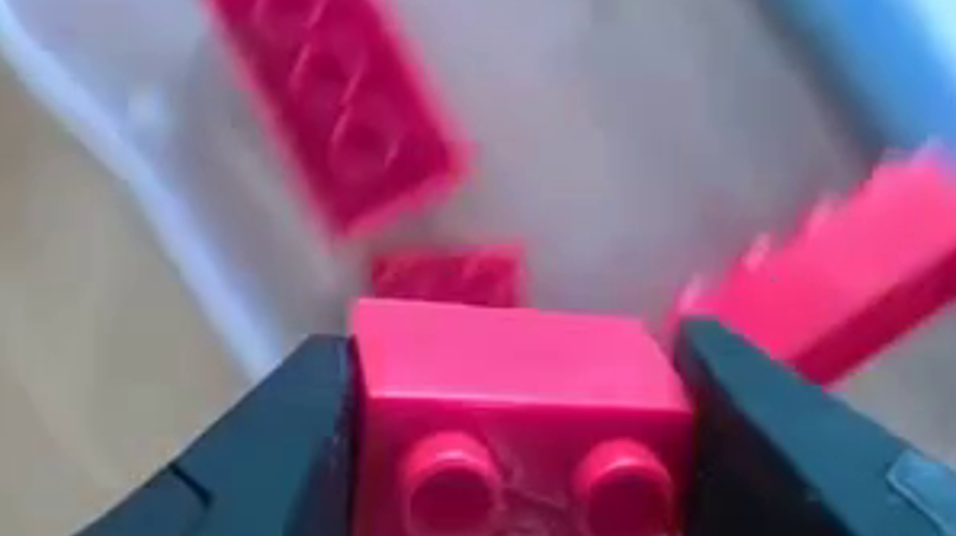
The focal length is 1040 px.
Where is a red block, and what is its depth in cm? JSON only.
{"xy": [315, 46], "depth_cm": 20.6}
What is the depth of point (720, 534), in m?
0.083
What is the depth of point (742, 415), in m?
0.083
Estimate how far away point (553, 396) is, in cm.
9.2
